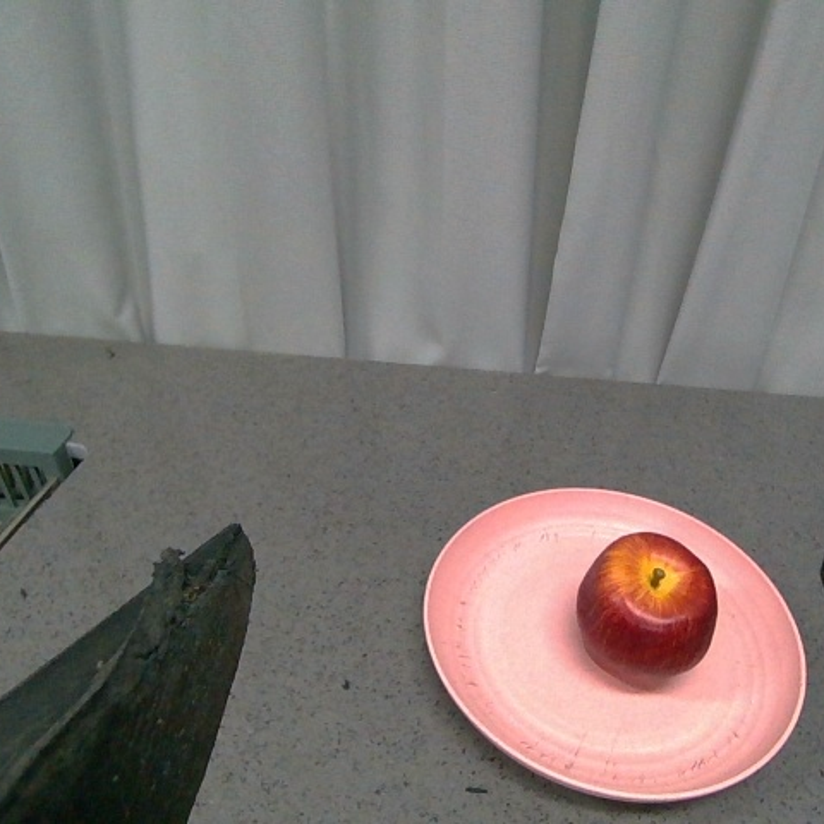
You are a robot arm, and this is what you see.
Estimate how far from the lens the apple is. In centimeters, please.
=> 36.9 centimeters.
Q: in the gripper frame, how should the end effector translate to align with the apple, in centimeters?
=> Right: 8.7 centimeters; down: 20.1 centimeters.
